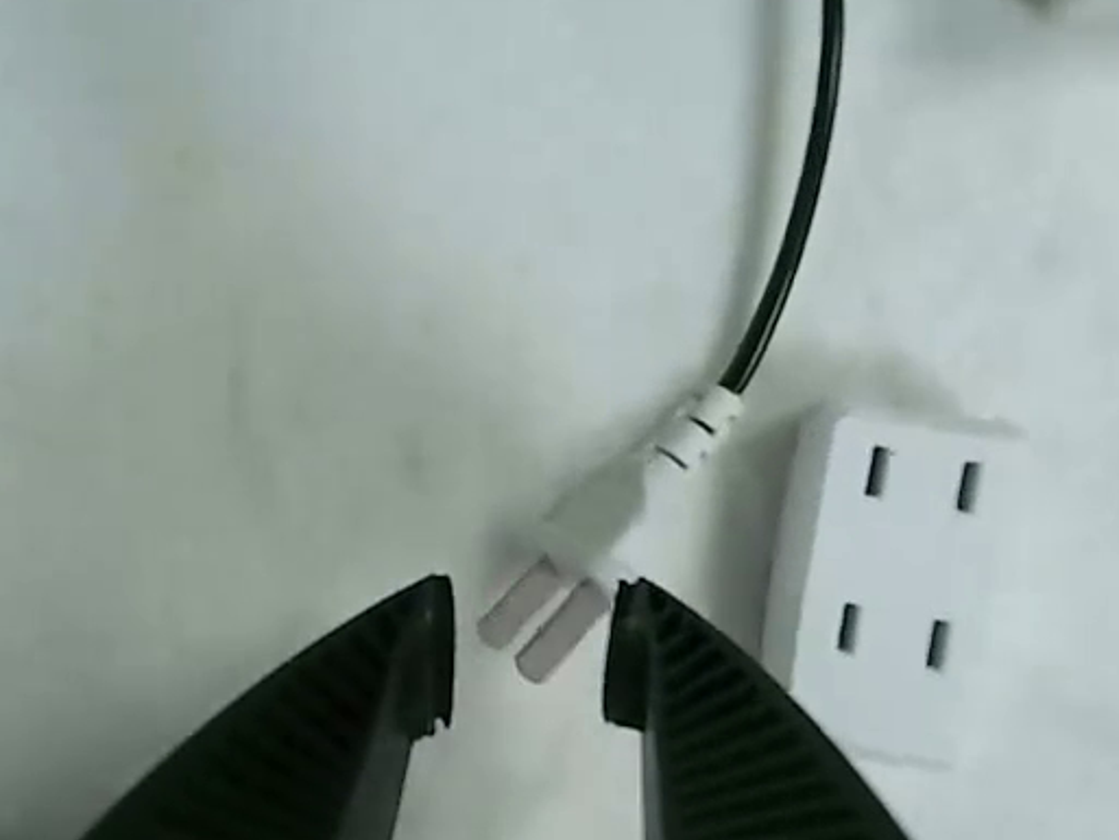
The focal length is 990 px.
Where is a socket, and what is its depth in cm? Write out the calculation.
Location: (888, 590)
Edge pixels: (773, 557), (979, 603)
Span in the image = √((979 - 773)² + (603 - 557)²) = 211 px
True span ≈ 2.9 cm
Distance from the camera = focal length × true span / span in the image = 990 × 2.9 / 211 = 13.6 cm
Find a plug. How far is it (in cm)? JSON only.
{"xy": [605, 511], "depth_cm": 16.4}
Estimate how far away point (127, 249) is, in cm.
18.1
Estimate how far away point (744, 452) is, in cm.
16.0
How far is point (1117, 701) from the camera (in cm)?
15.2
